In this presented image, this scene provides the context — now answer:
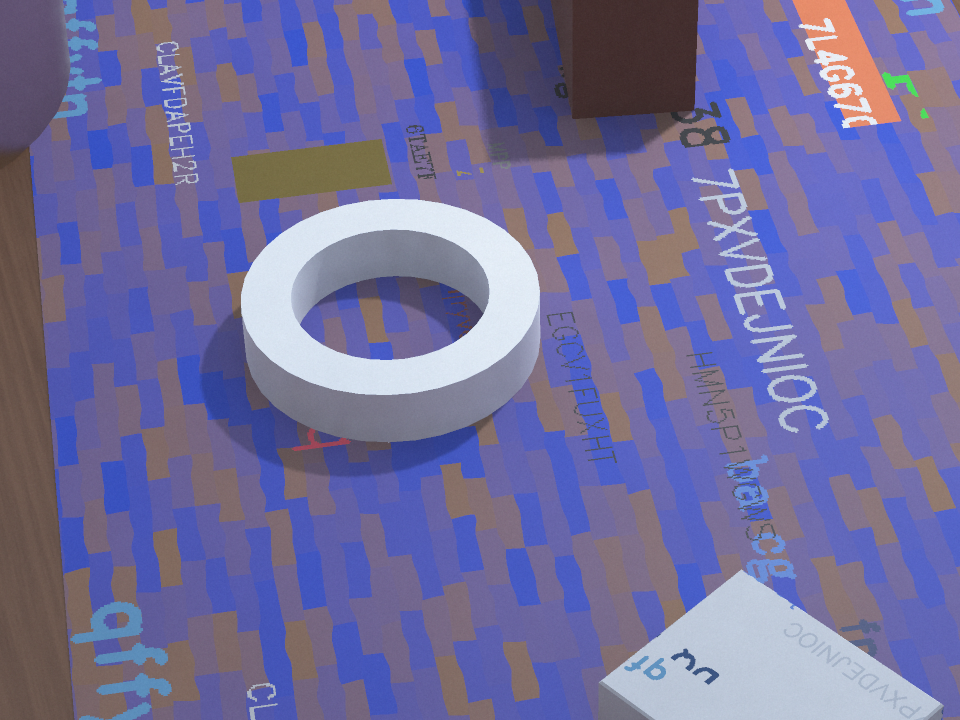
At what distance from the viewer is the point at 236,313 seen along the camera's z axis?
3.558 feet

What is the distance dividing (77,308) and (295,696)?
0.735 feet

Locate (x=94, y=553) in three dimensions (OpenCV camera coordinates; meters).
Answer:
(-0.138, 0.069, 0.990)

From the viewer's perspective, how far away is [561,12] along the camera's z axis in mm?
1186

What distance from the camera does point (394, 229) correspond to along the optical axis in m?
1.08

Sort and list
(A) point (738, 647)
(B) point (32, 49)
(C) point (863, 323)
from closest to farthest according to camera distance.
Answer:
1. (A) point (738, 647)
2. (C) point (863, 323)
3. (B) point (32, 49)

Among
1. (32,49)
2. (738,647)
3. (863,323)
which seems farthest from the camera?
(32,49)

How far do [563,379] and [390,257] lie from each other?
0.09 meters

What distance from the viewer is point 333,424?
1.03 metres

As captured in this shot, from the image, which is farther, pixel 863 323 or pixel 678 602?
pixel 863 323

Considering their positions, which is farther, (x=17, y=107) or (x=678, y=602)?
(x=17, y=107)

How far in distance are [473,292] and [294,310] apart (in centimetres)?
7.1

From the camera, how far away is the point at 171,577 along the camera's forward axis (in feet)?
3.21

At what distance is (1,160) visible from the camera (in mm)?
1154

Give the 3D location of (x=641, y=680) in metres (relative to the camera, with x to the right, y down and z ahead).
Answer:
(0.053, 0.105, 0.901)

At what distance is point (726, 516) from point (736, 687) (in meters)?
0.11

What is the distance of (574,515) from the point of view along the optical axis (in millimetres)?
998

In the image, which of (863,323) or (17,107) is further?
(17,107)

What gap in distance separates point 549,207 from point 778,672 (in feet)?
0.94

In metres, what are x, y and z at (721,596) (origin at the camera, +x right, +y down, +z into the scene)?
(0.081, 0.079, 0.928)

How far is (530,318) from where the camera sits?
104.2 cm

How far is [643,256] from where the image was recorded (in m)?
1.10

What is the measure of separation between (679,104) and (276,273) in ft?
0.69
